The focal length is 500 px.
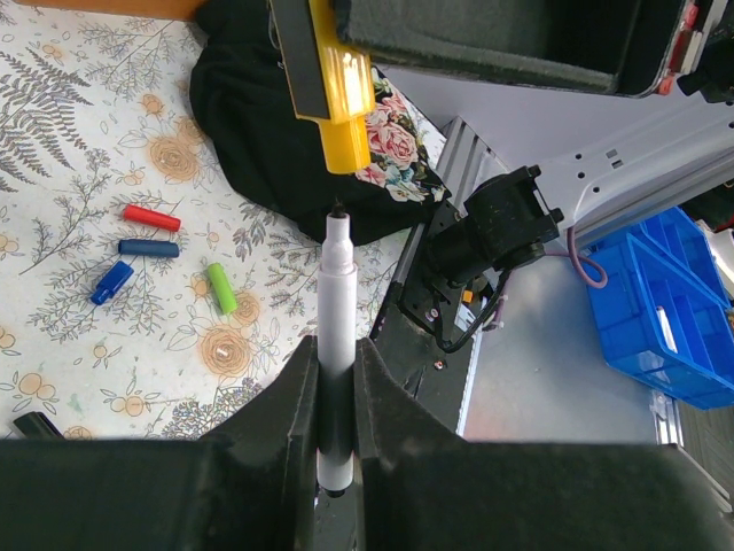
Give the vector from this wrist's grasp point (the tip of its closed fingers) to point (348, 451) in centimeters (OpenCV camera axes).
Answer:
(0.5, 2.2, -2.8)

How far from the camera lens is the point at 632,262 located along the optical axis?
75.5 cm

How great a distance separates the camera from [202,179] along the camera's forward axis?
421mm

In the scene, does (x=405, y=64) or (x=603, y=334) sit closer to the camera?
(x=405, y=64)

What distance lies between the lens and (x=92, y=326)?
1.032 ft

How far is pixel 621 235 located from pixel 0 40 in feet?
2.640

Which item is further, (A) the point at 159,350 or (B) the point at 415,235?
(B) the point at 415,235

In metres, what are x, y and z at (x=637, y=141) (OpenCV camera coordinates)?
(0.234, -0.116, 0.437)

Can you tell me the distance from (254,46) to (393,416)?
1.548 feet

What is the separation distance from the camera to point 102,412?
0.976 ft

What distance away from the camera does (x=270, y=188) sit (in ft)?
1.461

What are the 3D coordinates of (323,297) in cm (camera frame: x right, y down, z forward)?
(-1.0, 0.5, 11.0)

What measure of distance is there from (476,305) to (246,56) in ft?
1.219

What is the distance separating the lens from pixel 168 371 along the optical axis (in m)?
0.334

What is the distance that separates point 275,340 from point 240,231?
0.101 m

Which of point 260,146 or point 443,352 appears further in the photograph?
point 443,352

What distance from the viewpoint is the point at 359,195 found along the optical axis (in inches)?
19.38

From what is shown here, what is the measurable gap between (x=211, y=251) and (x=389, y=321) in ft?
0.614

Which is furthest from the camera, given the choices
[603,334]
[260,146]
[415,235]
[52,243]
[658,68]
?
[603,334]

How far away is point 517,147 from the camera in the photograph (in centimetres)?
80.2

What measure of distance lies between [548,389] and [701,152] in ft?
1.059

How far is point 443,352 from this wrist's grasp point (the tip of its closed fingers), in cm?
38.6

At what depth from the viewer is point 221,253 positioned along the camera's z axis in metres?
0.403

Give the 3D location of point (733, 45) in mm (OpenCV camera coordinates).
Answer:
(162, -102, 225)

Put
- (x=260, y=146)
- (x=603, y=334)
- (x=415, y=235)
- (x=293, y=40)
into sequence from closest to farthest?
(x=293, y=40) < (x=260, y=146) < (x=415, y=235) < (x=603, y=334)

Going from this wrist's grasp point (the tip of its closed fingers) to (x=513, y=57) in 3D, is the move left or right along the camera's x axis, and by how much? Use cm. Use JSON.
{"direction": "right", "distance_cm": 4.0}

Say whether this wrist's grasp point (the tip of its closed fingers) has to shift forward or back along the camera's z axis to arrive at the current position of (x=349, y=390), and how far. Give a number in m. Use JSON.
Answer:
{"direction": "back", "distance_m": 0.031}
